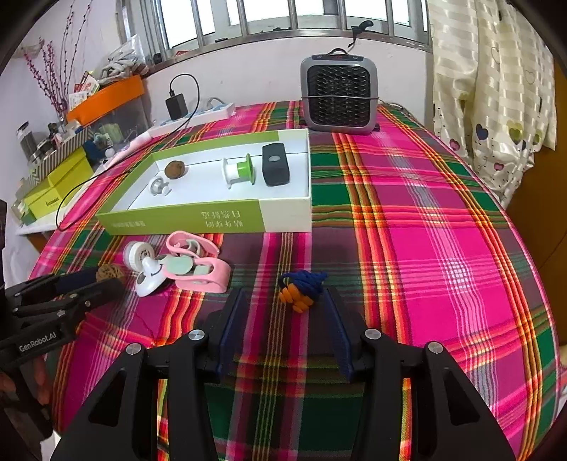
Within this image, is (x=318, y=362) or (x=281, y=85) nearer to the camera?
(x=318, y=362)

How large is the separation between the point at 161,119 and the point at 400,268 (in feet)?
2.642

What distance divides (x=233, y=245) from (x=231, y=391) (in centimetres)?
11.3

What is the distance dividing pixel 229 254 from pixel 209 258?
29 millimetres

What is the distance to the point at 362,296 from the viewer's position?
134mm

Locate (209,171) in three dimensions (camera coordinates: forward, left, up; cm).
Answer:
(26.7, 9.5, 8.8)

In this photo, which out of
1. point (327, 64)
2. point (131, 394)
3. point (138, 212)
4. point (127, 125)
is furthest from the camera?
point (127, 125)

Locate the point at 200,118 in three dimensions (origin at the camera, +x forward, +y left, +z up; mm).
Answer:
(446, 198, 287)

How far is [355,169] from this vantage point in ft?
0.762

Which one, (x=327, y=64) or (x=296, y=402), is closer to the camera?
(x=296, y=402)

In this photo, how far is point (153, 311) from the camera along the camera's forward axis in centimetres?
14.0

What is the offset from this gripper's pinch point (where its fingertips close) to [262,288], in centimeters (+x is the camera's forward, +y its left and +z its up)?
(1.9, 1.4, 0.2)

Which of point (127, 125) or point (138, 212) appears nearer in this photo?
point (138, 212)

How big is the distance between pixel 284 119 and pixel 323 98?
13.7 cm

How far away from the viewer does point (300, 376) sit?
0.104 metres

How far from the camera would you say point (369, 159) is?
251mm

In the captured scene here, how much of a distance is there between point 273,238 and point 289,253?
2.0 cm

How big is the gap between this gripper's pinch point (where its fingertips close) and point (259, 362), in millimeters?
42

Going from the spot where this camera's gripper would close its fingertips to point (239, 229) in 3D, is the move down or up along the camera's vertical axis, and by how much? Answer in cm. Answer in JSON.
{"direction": "up", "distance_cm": 4.3}

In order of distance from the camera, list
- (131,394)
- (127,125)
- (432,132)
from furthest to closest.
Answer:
(432,132) → (127,125) → (131,394)

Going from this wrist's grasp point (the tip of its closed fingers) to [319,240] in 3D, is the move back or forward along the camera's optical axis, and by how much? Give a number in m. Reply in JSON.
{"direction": "forward", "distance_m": 0.041}

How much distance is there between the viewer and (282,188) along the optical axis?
0.722 feet

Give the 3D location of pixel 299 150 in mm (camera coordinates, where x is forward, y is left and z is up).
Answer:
(266, -23, 112)

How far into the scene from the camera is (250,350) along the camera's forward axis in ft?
0.387

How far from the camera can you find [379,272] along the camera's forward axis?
0.471 feet

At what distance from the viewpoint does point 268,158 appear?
224 mm

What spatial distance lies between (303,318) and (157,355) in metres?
0.089
